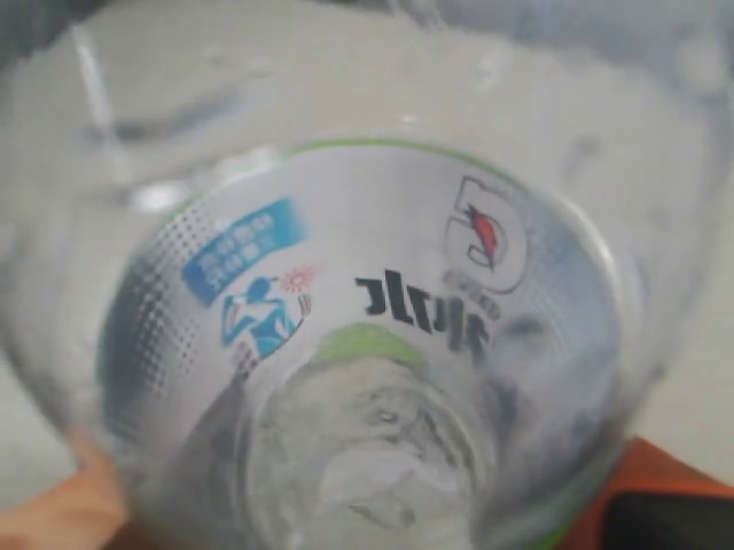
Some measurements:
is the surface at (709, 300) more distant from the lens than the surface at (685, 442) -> Yes.
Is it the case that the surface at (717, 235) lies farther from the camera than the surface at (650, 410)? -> Yes.
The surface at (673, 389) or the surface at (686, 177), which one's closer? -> The surface at (673, 389).
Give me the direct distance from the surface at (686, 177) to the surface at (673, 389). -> Roughly 17.8 cm.
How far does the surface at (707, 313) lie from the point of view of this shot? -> Roughly 39.8 cm.
